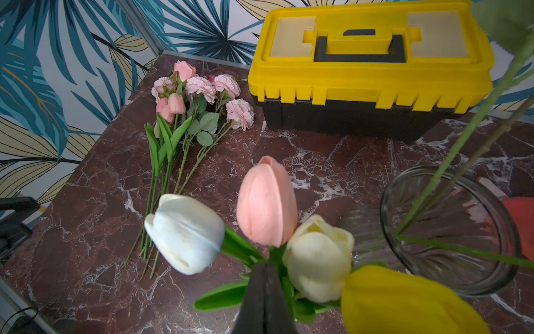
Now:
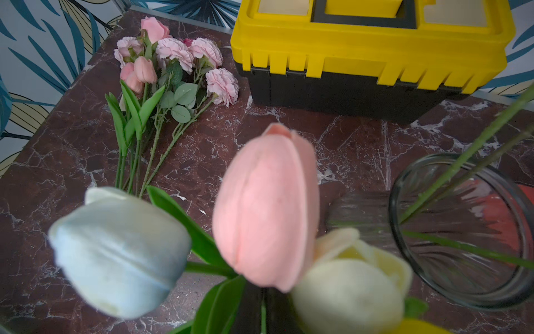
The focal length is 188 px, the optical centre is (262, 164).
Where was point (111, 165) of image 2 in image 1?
[144, 184]
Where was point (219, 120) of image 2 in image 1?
[237, 143]
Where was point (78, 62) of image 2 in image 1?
[120, 98]
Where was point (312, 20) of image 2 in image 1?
[315, 60]
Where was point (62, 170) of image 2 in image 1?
[104, 189]
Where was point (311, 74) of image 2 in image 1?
[316, 102]
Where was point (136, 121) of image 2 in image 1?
[168, 146]
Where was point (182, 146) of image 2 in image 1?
[205, 166]
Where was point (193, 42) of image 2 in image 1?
[215, 78]
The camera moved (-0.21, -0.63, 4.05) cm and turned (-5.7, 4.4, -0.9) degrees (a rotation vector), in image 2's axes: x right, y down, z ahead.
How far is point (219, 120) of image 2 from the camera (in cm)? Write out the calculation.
Same point in image 1: (237, 143)
Lens distortion: small
With the camera's turn undone = (237, 143) rotated by (5.7, -4.4, 0.9) degrees = (222, 123)
Disparity in x = 222 - 219 = 3 px, too small to triangulate
Depth by eye: about 42.1 cm
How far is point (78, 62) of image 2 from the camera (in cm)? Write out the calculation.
Same point in image 1: (120, 98)
Lens distortion: small, but non-square pixels can throw off triangulation
Depth by eye: about 54.2 cm
